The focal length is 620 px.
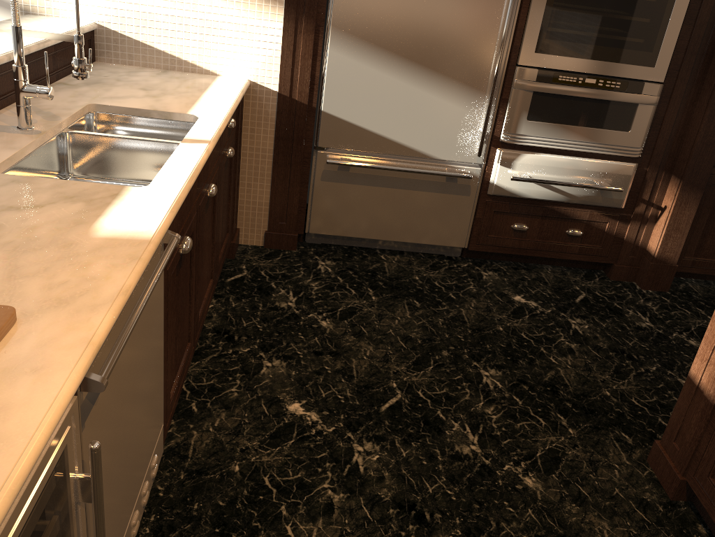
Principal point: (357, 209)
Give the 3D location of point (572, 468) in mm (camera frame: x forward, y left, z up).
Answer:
(2159, -752, -905)

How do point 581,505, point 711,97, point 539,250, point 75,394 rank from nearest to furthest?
point 75,394 < point 581,505 < point 711,97 < point 539,250

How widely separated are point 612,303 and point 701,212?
0.73 meters

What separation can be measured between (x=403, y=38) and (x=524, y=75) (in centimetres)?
63

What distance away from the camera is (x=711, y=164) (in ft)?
10.5

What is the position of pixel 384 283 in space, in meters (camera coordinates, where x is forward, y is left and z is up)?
(3.19, -0.14, -0.38)

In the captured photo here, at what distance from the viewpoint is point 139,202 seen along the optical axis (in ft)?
5.17

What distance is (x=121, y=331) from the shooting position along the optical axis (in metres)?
1.22

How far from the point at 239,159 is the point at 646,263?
2.32m

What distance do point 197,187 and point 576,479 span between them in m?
1.63

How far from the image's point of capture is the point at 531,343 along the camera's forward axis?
2.85 metres

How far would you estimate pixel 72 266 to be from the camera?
1258mm

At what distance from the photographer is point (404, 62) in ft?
9.93

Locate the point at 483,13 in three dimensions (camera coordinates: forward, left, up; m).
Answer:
(2.95, -0.60, 0.94)

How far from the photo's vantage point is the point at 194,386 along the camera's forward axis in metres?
2.30

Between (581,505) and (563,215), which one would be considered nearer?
(581,505)

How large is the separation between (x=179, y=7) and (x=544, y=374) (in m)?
2.34

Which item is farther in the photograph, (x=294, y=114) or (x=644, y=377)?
(x=294, y=114)

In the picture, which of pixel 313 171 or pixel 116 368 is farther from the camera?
pixel 313 171

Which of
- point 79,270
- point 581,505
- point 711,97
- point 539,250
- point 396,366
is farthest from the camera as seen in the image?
point 539,250

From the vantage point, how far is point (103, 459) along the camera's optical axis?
4.16ft

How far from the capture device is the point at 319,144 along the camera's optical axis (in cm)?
318

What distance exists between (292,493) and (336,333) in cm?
88
